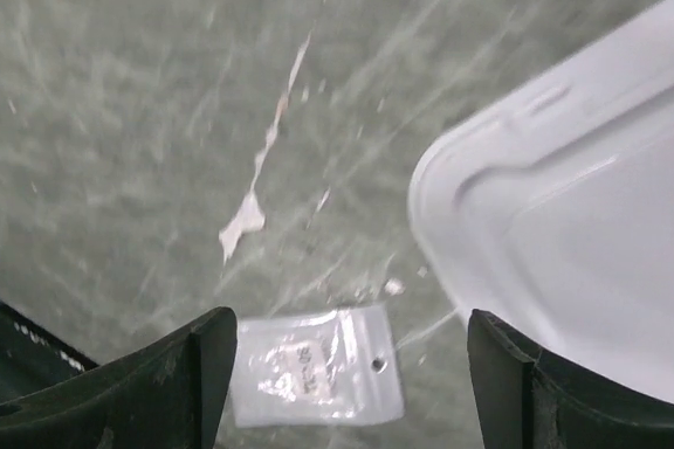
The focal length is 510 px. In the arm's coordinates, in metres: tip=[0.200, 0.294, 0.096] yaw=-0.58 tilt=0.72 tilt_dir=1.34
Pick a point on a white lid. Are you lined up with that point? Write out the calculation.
White lid: pixel (563, 243)
Where the gripper would land if lowered straight down: (415, 263)
Offset right in the picture ≈ 0.062 m
Offset up in the picture ≈ 0.014 m
Picture right, in the arm's axes = (cos(yaw), sin(yaw)) = (cos(-0.58), sin(-0.58)) = (0.836, -0.548)
Picture up, in the arm's axes = (-sin(yaw), cos(yaw)) = (0.548, 0.836)
Move = offset right × picture right + offset up × picture up = 0.062 × (0.836, -0.548) + 0.014 × (0.548, 0.836) = (0.060, -0.022) m
New position = tip + move = (0.200, 0.294) + (0.060, -0.022) = (0.260, 0.272) m
Length of the move = √(0.060² + (-0.022)²) = 0.064 m
Lined up (within 0.02 m)? 0.064 ≥ 0.02, so no
